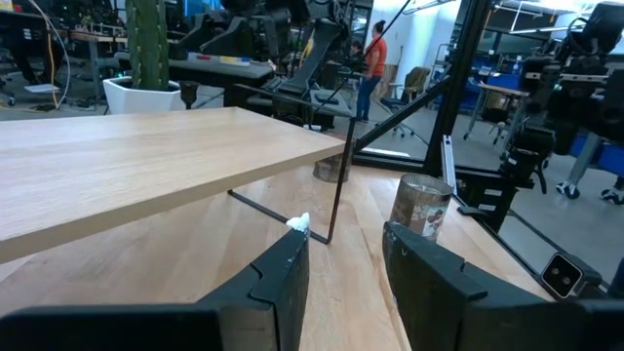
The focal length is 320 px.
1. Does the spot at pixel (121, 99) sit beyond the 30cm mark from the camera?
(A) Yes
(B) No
A
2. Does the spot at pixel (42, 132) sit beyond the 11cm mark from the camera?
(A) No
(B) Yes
B
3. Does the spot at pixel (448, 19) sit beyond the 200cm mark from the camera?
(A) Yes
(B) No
A
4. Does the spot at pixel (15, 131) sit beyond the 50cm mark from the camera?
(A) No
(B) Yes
A
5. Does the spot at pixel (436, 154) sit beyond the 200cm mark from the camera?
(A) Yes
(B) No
B
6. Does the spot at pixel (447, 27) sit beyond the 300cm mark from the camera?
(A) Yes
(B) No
A
